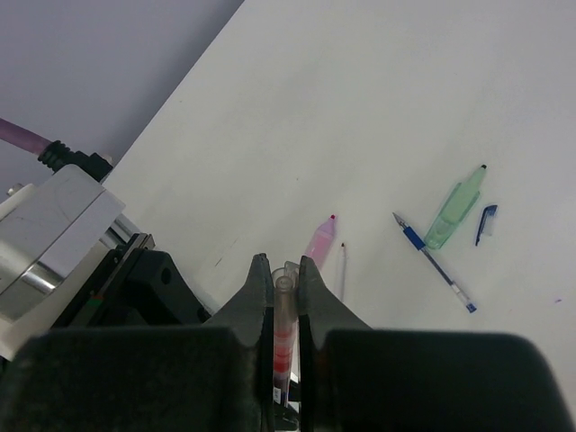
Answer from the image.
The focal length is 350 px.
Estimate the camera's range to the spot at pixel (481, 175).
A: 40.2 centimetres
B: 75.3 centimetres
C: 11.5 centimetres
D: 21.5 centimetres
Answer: A
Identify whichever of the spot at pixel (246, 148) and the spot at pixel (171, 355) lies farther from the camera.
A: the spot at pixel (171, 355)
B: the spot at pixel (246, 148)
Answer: B
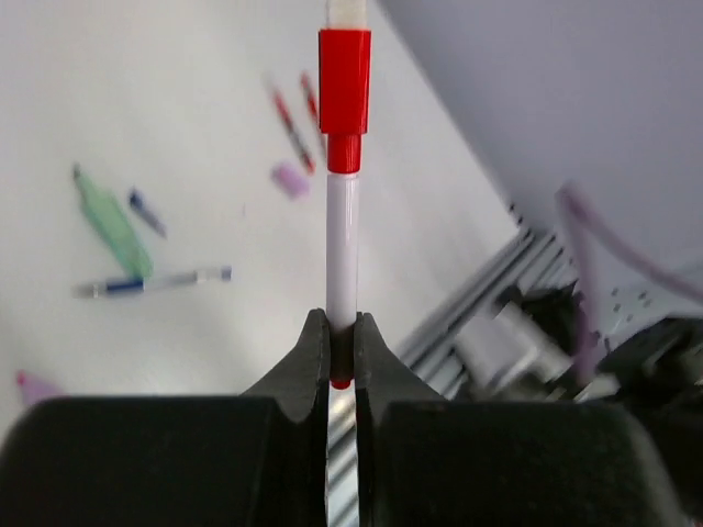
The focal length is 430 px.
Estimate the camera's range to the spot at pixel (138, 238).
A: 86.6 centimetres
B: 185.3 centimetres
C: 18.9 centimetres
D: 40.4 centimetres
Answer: D
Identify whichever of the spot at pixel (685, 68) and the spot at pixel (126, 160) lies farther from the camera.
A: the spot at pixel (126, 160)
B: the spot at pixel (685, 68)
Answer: B
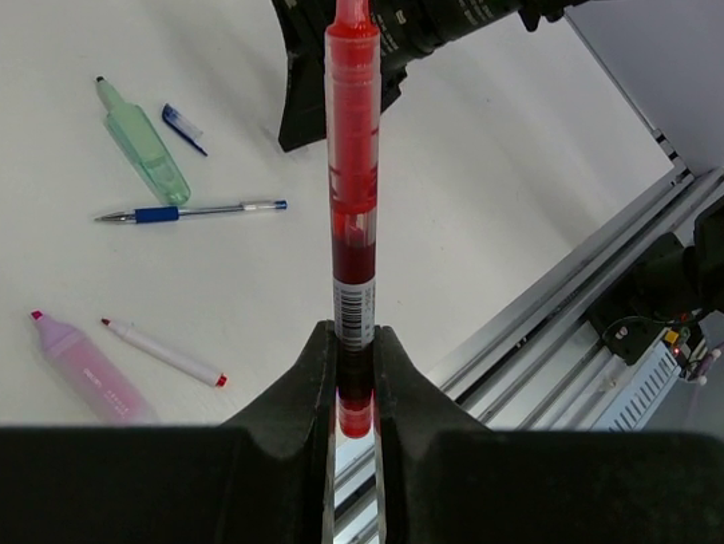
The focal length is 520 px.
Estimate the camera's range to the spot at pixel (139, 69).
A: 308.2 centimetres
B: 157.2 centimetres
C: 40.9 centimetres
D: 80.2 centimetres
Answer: C
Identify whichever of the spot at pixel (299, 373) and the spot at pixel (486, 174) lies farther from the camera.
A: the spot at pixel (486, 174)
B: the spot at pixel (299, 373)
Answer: A
